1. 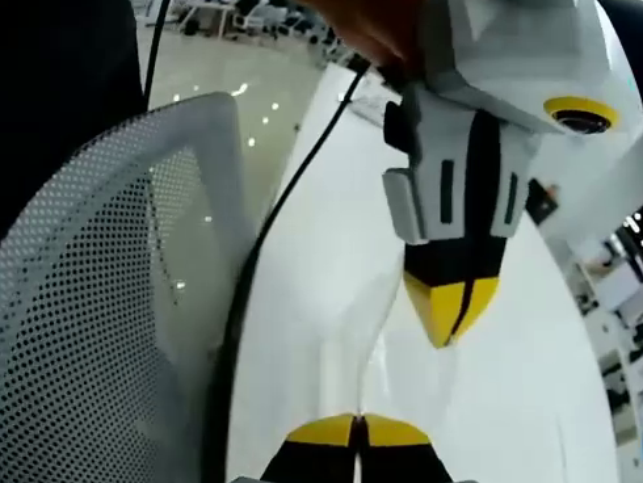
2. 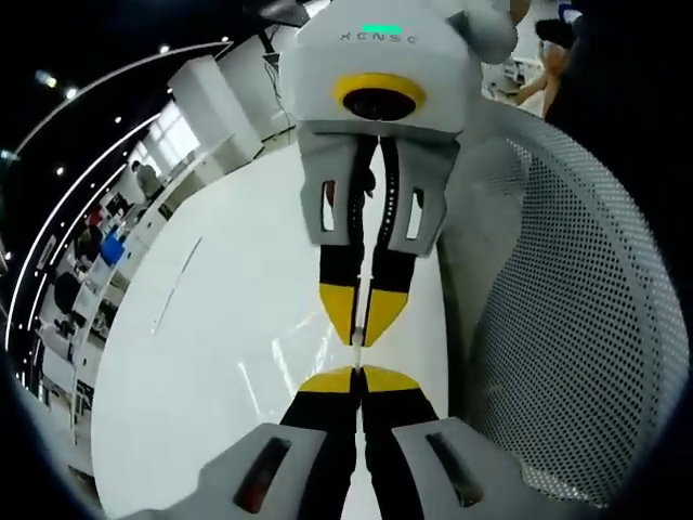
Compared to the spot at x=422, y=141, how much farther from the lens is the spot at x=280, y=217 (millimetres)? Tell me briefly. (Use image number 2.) The gap is 341 mm.
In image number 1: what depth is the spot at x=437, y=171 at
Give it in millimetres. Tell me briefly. I'd estimate 102 mm.
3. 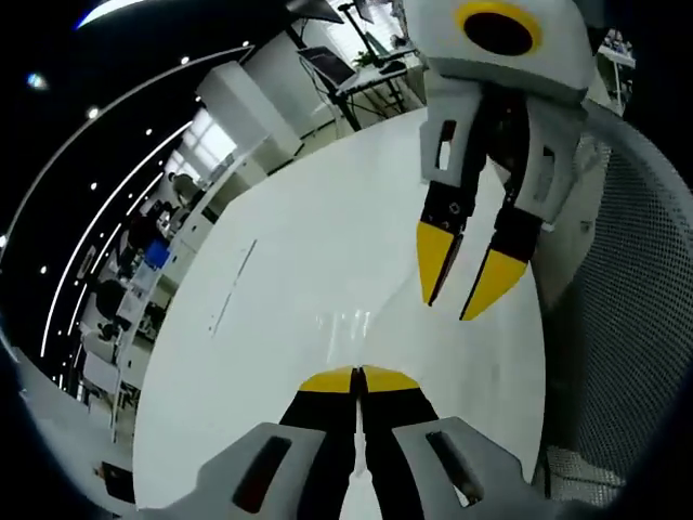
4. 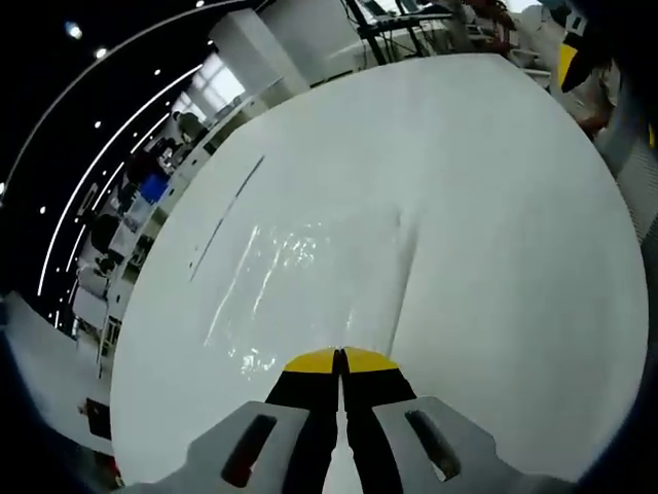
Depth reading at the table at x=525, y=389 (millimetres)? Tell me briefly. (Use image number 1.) 320 mm.
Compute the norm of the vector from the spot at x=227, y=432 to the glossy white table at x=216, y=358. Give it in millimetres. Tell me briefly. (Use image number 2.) Just about 114 mm.
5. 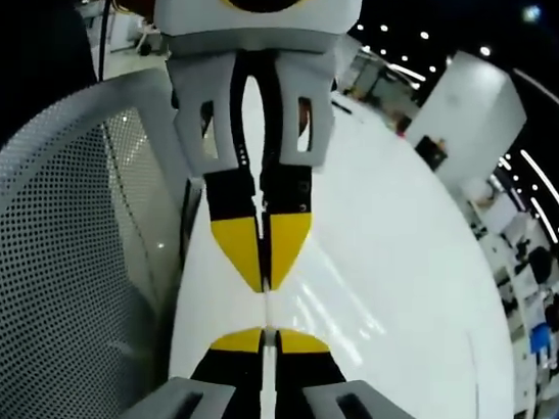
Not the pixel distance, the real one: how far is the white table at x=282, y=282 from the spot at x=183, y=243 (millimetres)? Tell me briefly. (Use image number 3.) Close to 2202 mm.
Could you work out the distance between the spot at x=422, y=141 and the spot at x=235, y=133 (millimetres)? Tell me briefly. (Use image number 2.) 4717 mm or so.
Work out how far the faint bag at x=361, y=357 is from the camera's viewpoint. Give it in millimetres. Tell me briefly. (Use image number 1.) Roughly 254 mm from the viewpoint.
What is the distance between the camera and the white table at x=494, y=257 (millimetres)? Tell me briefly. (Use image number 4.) Roughly 124 mm from the viewpoint.
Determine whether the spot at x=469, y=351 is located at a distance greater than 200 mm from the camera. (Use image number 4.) No
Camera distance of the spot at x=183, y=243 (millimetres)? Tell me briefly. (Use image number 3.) 1889 mm or so.
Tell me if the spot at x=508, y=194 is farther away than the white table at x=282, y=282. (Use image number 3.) No
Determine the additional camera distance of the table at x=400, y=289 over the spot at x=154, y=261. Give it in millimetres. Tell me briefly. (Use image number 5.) 107 mm, approximately.
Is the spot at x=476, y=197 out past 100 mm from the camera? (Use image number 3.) Yes
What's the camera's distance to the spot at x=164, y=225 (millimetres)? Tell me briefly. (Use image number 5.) 206 mm, roughly.
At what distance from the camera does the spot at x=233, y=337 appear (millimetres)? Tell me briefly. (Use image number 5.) Maybe 86 mm.
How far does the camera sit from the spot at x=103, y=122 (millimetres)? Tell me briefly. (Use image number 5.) Maybe 119 mm.
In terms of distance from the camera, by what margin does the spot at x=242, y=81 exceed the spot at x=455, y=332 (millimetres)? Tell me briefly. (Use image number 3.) Estimated 2870 mm.
